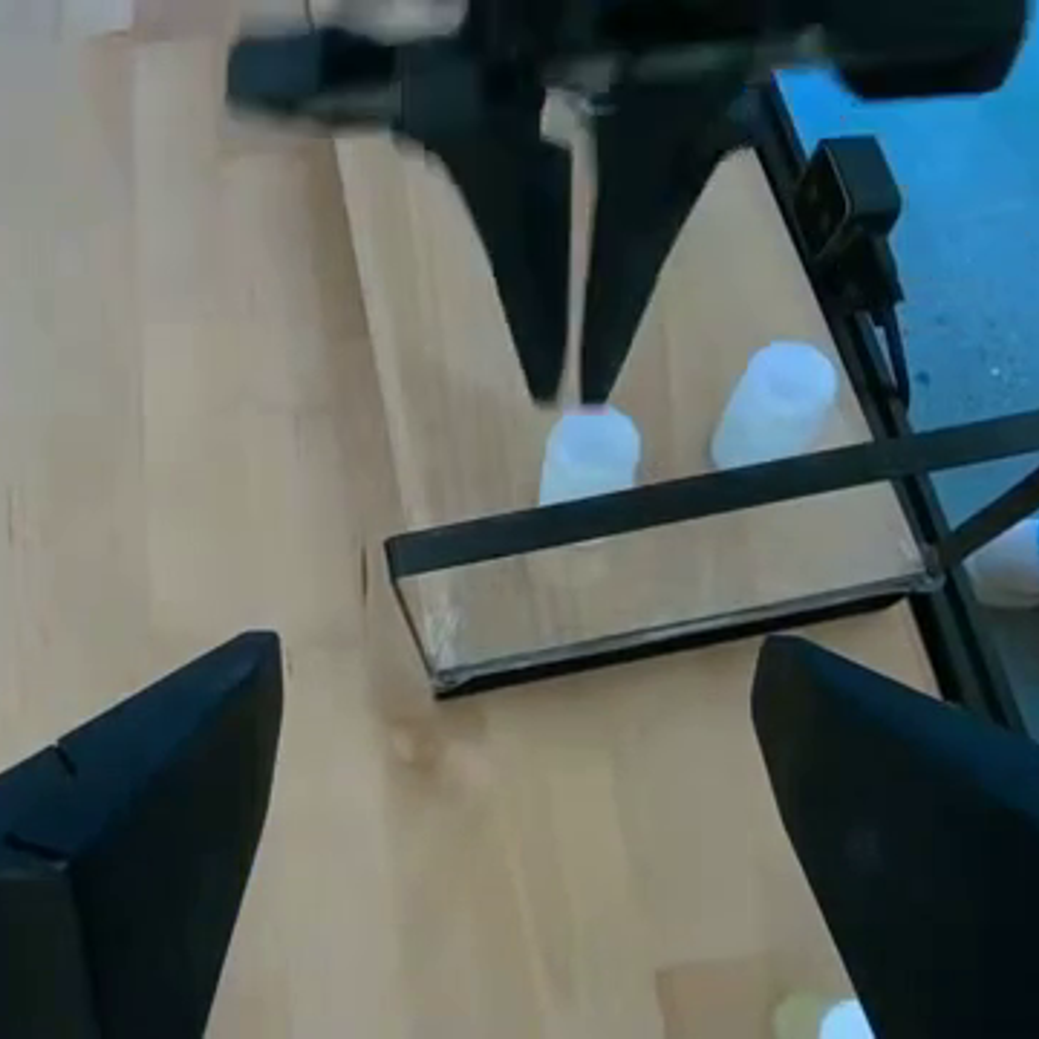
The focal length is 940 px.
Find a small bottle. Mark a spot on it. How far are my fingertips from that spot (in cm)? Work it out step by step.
Where the fingertips would meet: pixel (519, 691), depth ≈ 11.0 cm
Small bottle: pixel (780, 402), depth ≈ 32.6 cm
Ahead = object depth - fingertip depth = 32.6 - 11.0 = 21.6 cm
Right of the fingertips ≈ 11.2 cm
Down from the fingertips ≈ -6.3 cm
Distance = √(ahead² + right² + down²) = √(21.6² + 11.2² + (-6.3)²) = 25.1 cm
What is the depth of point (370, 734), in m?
0.396
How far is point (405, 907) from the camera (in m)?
0.369
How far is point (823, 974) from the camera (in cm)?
35.2
